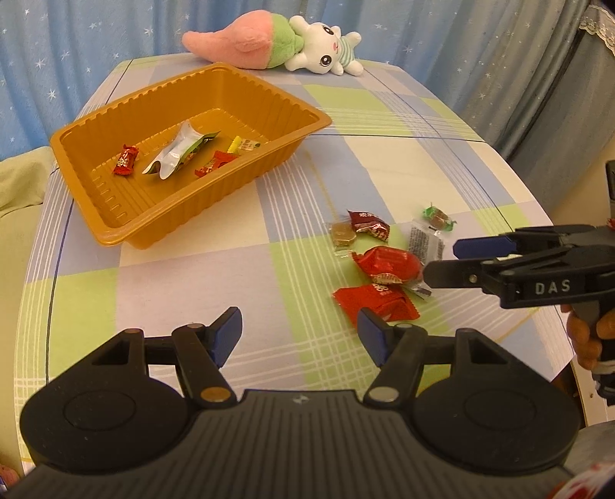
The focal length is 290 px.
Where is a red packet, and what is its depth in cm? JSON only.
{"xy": [125, 163], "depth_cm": 28.0}
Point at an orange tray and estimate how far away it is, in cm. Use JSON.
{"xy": [118, 212], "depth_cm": 25.7}
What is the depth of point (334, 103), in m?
0.468
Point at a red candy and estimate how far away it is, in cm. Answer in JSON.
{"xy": [387, 265], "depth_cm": 23.2}
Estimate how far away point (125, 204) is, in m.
0.265
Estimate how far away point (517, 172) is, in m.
1.128
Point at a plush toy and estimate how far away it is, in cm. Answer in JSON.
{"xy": [261, 38], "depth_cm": 42.4}
